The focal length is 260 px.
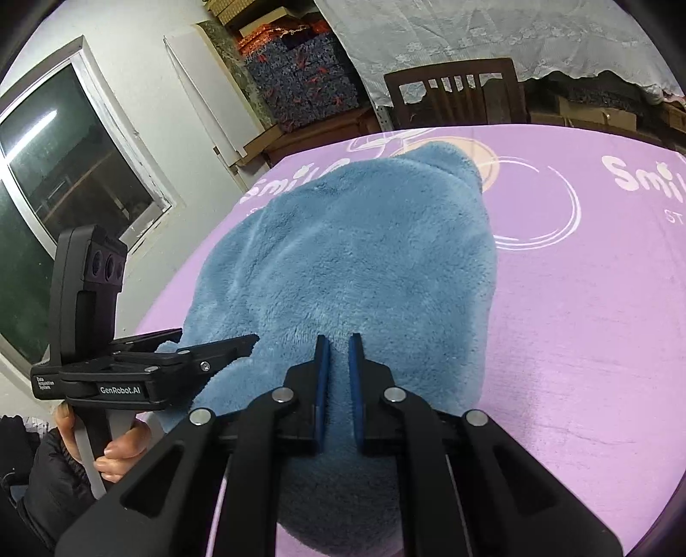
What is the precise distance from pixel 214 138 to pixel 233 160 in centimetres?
15.4

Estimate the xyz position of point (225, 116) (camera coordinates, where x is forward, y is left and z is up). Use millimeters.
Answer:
(991, 537, 785)

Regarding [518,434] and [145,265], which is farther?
[145,265]

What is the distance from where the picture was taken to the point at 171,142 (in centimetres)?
88.0

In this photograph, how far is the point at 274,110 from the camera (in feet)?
3.804

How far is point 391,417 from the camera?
71 mm

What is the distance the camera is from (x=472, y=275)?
4.35 inches

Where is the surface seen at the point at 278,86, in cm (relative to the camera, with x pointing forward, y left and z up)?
(102.7, 30.2, 97.4)

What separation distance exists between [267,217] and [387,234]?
8.6 cm

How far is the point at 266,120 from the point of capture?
118.9 centimetres

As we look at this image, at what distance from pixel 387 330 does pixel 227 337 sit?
0.295 ft

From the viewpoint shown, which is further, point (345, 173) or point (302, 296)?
point (345, 173)

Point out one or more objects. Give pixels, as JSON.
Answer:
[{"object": "window", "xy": [64, 180]}]

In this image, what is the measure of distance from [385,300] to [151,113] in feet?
4.248

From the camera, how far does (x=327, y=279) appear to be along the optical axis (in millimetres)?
127

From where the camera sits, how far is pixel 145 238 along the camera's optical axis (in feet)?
2.991

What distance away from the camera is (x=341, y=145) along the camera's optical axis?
16.62 inches

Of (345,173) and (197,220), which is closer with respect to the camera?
(345,173)
